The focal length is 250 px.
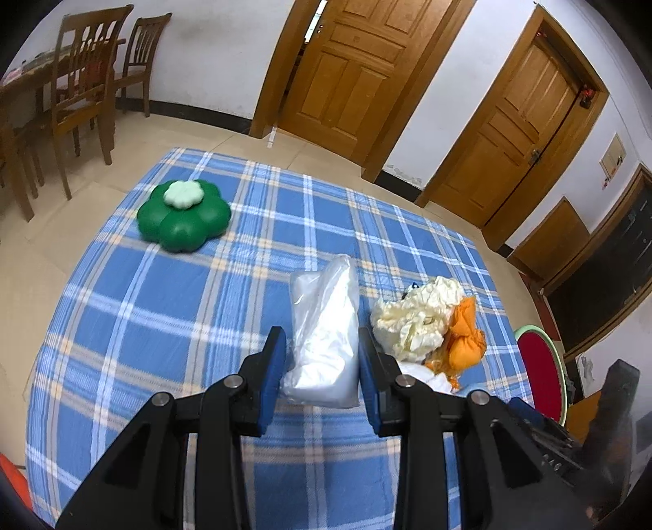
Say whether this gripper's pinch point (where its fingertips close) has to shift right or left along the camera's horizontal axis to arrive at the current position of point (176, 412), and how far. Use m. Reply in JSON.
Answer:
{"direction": "left", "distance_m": 0.046}

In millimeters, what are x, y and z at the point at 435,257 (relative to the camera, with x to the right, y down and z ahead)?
(167, -19, 345)

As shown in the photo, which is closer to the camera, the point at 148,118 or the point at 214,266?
the point at 214,266

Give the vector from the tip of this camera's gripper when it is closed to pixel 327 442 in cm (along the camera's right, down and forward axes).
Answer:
(0.3, 8.8, 1.8)

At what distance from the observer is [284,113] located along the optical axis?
5.664ft

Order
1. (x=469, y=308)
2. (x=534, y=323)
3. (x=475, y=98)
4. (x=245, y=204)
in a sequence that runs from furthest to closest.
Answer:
(x=534, y=323) → (x=475, y=98) → (x=245, y=204) → (x=469, y=308)

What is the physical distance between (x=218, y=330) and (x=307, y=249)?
4.97 inches

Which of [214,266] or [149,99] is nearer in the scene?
[214,266]

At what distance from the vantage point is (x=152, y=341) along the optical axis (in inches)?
5.78

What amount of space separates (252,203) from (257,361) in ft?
0.750

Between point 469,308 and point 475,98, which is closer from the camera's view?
point 469,308

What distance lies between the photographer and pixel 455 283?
222 millimetres

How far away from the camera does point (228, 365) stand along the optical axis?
0.161 meters

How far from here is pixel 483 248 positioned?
1851mm

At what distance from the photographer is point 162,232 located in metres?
0.184

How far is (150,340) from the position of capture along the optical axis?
14.7 centimetres

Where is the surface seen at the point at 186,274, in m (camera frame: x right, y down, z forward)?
(-0.116, 0.004, 0.191)

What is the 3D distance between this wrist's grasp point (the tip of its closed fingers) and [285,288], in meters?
0.098

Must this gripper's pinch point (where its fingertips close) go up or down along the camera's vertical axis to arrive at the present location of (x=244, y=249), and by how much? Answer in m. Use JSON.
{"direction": "up", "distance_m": 0.054}

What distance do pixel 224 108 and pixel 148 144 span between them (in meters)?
0.617

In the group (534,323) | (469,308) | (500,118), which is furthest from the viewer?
(534,323)

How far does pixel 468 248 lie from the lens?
0.417 metres

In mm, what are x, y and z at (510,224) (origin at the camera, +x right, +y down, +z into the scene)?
(1664, -407, 1745)

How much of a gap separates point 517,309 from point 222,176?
2069 mm

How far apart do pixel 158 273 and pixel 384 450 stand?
0.767 ft

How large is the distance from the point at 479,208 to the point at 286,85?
1952 millimetres

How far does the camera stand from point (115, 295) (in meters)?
0.151
